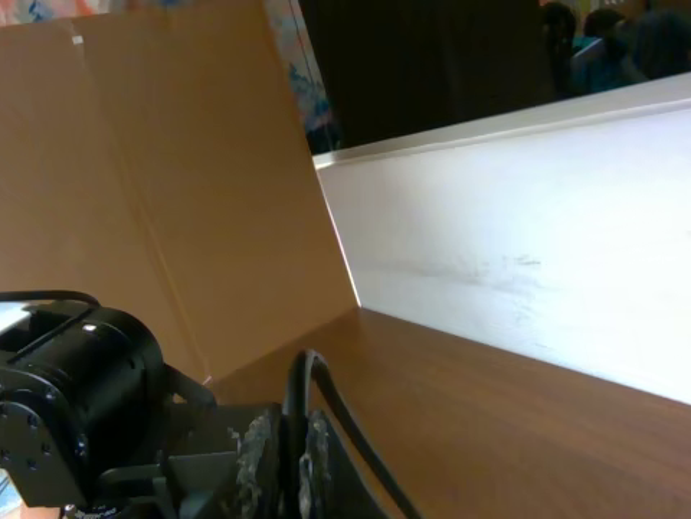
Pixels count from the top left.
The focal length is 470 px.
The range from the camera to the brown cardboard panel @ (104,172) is 0.836 m.
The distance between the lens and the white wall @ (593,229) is 0.629 m.
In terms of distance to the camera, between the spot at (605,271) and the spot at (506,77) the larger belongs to the spot at (506,77).
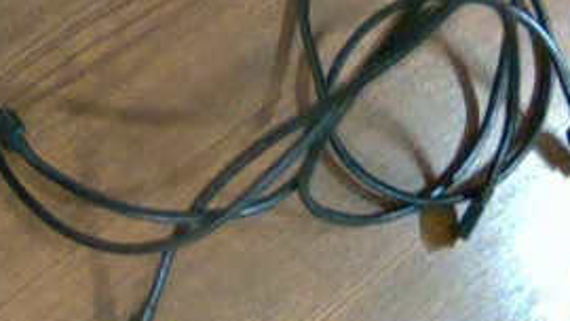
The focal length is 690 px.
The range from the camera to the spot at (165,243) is 0.338 m.
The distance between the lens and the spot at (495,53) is 0.409 m.
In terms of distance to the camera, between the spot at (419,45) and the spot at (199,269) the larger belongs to the spot at (419,45).
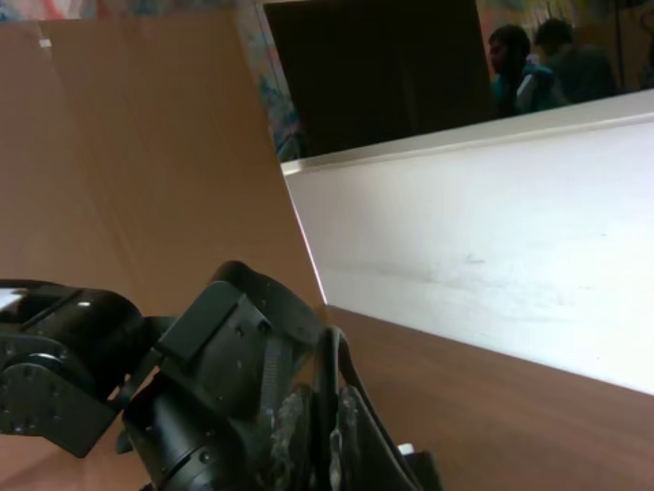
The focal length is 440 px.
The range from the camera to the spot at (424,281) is 0.858 m.
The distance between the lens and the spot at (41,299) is 0.243 m.
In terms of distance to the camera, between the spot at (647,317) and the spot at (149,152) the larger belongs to the spot at (149,152).
